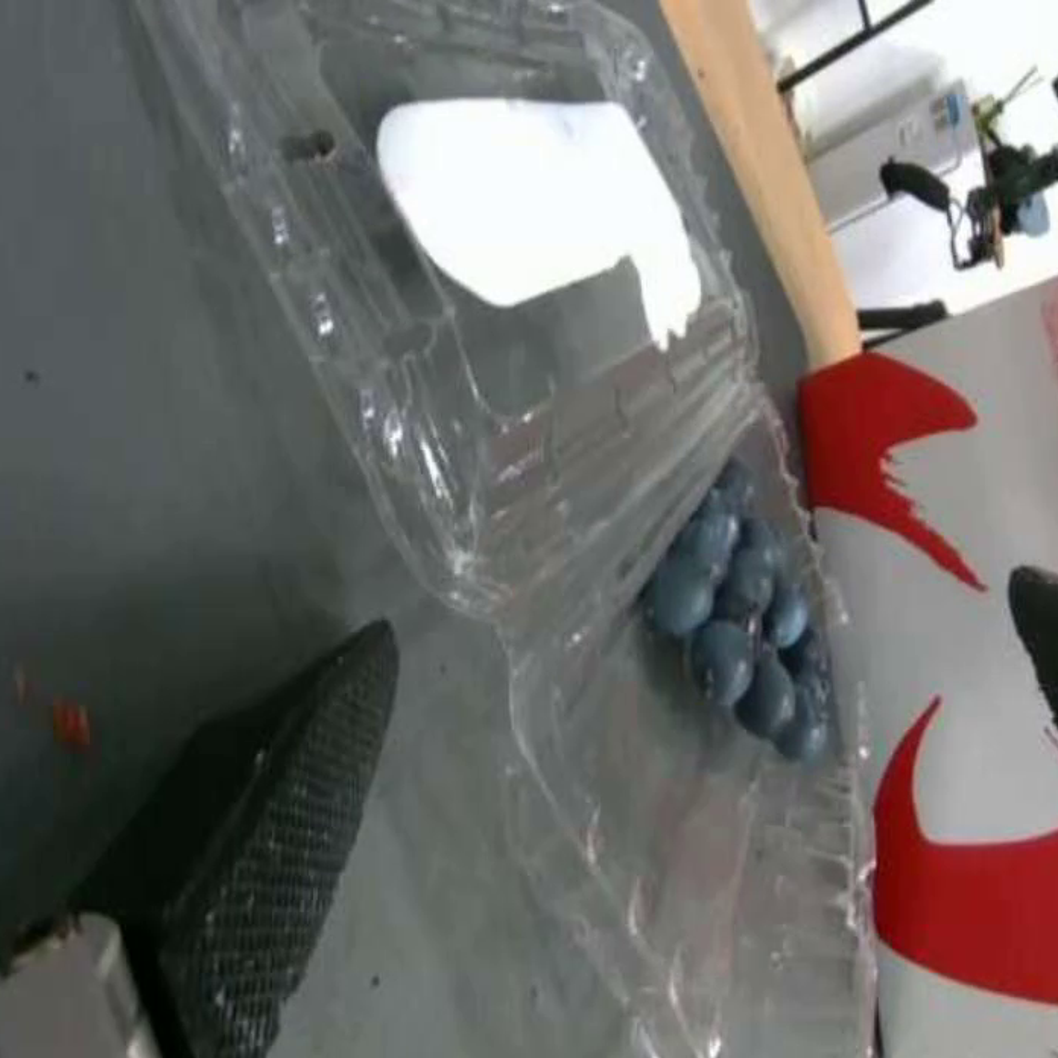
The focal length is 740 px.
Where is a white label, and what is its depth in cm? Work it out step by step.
Position in the image: (523, 199)
Edges: (534, 299), (541, 103)
Span in pixels = √((541 − 534)² + (299 − 103)²) = 196 px
Physical span ≈ 5.9 cm
Distance from the camera = focal length × physical span / span in pixels = 740 × 5.9 / 196 = 22.3 cm
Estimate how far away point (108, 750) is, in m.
0.10
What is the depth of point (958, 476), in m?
0.39
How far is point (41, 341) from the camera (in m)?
0.10
